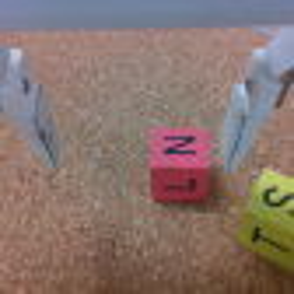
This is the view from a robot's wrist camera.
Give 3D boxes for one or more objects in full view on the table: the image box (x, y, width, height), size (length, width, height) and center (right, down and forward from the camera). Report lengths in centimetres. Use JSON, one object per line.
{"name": "red letter block", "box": [150, 130, 60, 70], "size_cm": [3.6, 3.1, 3.5], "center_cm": [2.1, 1.3, 23.4]}

